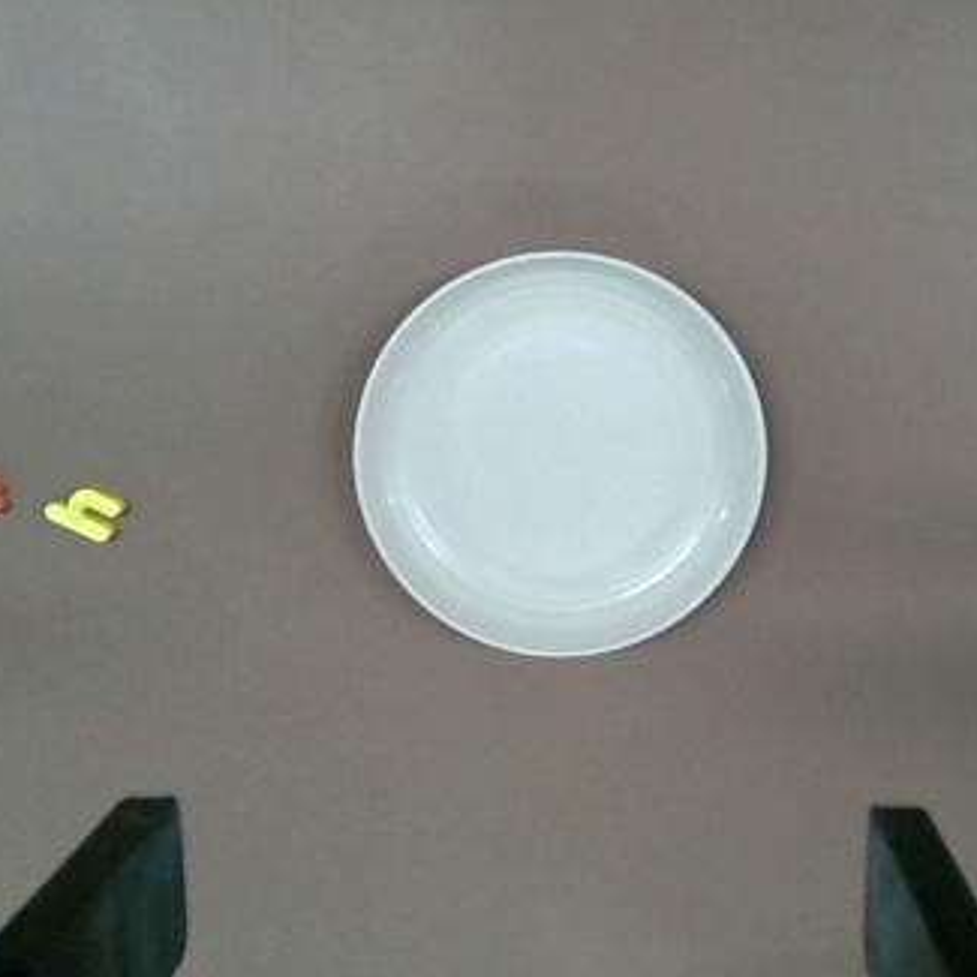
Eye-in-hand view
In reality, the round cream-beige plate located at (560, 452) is 20.1cm wide.
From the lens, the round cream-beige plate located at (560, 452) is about 58.0cm away.
